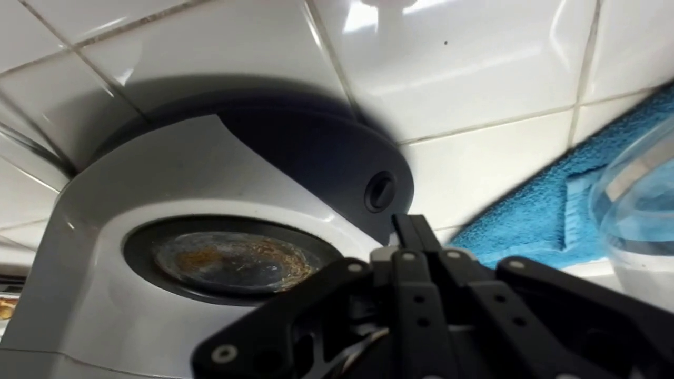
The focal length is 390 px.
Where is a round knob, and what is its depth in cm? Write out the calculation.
Pixel: (380, 191)
Opposite edges: (374, 212), (386, 171)
Size in the image = √((386 − 374)² + (212 − 171)²) = 43 px
True size ≈ 2.4 cm
Depth = focal length × true size / size in the image = 390 × 2.4 / 43 = 21.8 cm
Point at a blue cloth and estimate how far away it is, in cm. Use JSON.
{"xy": [532, 221], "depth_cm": 27.5}
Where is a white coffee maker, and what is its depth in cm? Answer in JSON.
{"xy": [174, 163], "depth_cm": 19.1}
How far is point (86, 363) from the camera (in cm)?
21.6
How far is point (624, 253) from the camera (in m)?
0.231
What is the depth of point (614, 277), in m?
0.385
